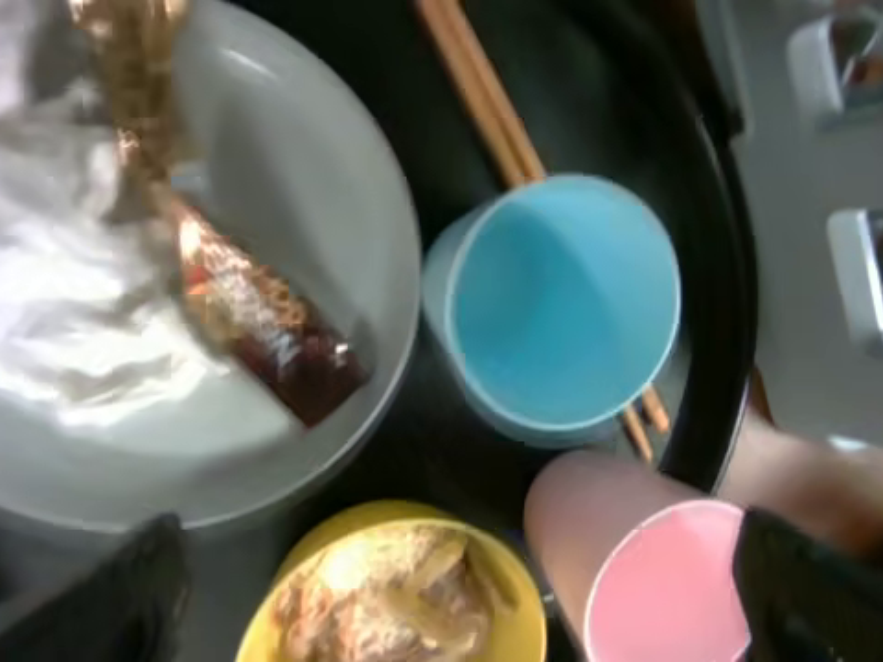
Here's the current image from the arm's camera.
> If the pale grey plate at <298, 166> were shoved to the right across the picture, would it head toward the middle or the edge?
the middle
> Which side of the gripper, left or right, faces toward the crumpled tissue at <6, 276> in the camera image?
left
